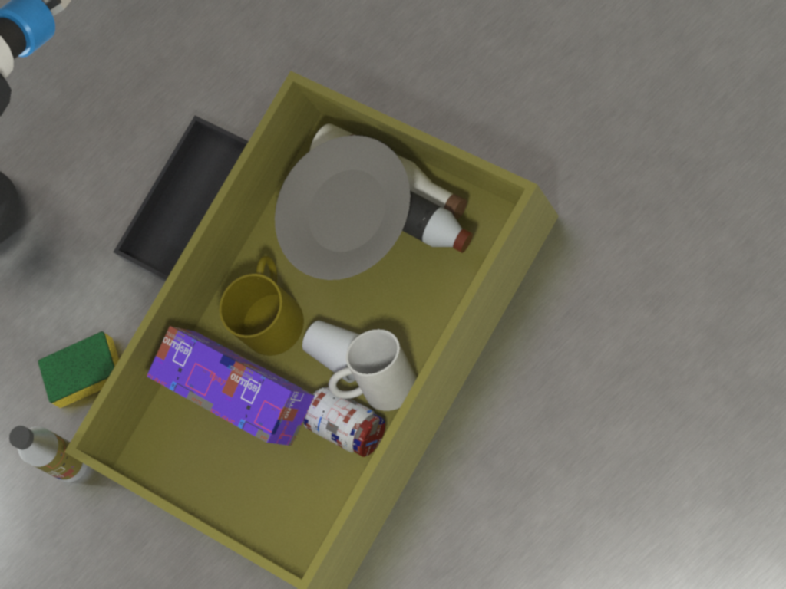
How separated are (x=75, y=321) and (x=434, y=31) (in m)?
0.655

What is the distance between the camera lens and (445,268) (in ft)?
9.464

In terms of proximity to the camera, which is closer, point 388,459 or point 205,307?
point 388,459

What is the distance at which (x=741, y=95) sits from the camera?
9.302 ft

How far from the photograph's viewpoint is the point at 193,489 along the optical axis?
2897 millimetres

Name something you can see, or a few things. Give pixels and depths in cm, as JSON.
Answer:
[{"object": "cup", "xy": [329, 346], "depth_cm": 283.4}, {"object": "mug", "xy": [262, 312], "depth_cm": 294.3}]

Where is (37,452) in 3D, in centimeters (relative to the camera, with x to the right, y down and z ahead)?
(-47.4, 21.1, 284.8)

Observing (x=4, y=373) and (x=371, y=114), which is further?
(x=4, y=373)

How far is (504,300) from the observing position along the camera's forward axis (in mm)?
2826

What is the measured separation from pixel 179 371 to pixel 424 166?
1.463ft

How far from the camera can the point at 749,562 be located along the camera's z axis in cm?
264.1

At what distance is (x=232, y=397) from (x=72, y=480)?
0.317 m

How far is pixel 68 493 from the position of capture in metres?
2.955

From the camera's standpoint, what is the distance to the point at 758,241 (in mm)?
2766

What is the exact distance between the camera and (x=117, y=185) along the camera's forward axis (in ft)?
10.121

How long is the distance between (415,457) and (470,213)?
13.68 inches

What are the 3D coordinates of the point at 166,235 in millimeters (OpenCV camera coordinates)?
(-322, -83, 3031)
